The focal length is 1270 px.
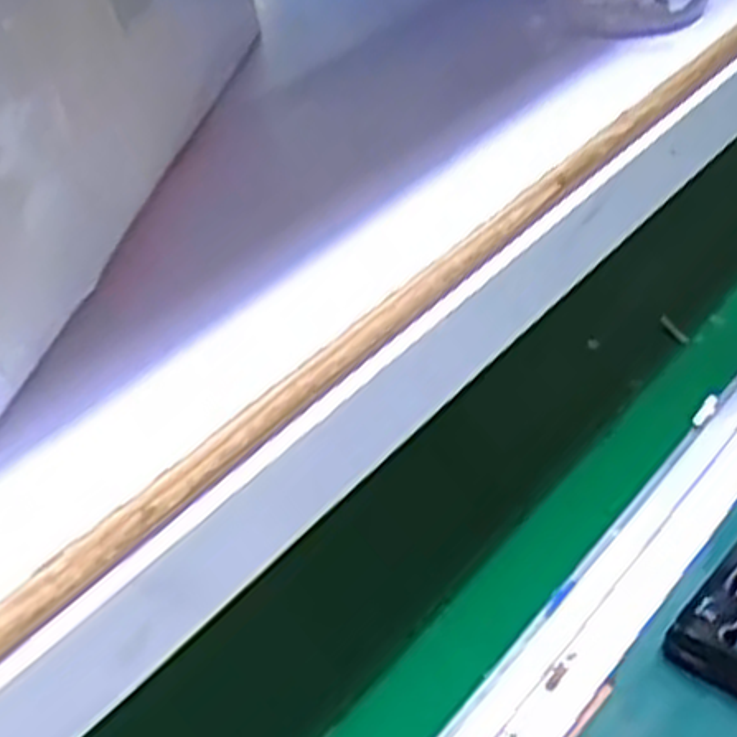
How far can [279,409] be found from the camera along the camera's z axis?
392 millimetres

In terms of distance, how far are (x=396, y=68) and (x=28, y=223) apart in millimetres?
259

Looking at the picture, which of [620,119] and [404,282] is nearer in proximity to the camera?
[404,282]

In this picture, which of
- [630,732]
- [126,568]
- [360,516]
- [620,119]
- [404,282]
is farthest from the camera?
[360,516]

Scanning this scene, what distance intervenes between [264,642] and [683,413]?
0.31 meters

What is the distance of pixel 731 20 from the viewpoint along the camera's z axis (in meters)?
0.54

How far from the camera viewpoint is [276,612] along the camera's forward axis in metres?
0.83

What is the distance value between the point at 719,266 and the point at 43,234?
1.708 feet

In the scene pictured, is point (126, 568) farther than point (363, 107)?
No

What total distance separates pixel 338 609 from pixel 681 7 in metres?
0.45

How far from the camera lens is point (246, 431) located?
15.11 inches

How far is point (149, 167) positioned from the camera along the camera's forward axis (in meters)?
0.46

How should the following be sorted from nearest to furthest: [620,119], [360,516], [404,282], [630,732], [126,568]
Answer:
1. [126,568]
2. [404,282]
3. [620,119]
4. [630,732]
5. [360,516]

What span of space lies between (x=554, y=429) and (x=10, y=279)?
0.47 meters

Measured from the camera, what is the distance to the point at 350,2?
62.7cm

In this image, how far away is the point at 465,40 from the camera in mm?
594

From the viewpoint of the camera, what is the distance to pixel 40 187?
15.18 inches

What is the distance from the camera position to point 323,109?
577 millimetres

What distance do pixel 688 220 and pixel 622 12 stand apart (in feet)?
0.88

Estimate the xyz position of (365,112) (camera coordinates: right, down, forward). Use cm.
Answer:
(-0.2, -11.8, 58.3)

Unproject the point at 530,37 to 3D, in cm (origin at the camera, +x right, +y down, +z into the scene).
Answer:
(7.6, -15.7, 58.7)

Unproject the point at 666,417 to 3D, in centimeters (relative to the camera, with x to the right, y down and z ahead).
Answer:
(16.7, 2.8, 70.3)
